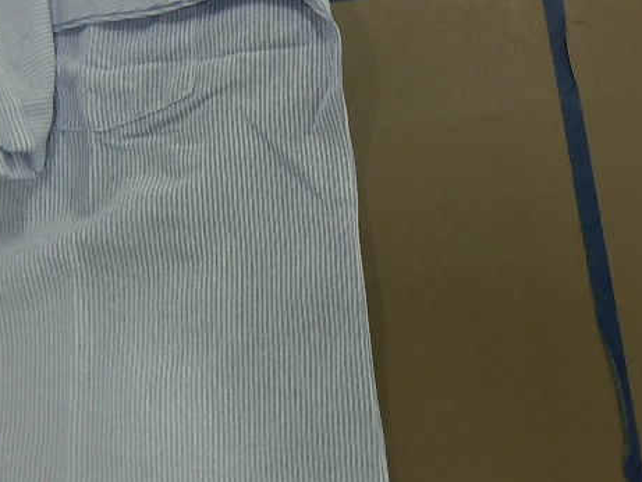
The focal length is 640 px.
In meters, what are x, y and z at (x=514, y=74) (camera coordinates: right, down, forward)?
(0.098, -0.085, 0.326)

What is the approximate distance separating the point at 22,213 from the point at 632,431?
0.325 m

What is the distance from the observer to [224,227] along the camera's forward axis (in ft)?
1.089

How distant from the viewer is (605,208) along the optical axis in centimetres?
30.9

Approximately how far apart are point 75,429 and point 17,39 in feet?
0.695

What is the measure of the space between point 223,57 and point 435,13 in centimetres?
11.5

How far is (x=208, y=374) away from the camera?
0.321 meters

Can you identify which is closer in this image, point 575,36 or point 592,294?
point 592,294

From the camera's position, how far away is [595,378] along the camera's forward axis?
298 millimetres

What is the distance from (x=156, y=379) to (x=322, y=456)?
0.090 meters

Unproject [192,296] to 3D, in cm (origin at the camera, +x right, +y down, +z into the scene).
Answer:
(-6.5, 2.8, 32.7)

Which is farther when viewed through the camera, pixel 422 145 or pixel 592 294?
pixel 422 145

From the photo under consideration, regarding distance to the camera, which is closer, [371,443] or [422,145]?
[371,443]

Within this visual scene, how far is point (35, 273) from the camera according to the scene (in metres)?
0.334

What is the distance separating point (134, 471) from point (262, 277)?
0.372 ft

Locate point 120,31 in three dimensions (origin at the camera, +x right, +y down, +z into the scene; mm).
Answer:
(-112, -118, 360)

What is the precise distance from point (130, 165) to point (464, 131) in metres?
0.178

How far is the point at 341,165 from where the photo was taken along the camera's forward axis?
329 mm

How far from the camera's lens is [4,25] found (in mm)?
356

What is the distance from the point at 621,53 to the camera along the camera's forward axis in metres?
0.320

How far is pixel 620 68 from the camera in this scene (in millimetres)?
319
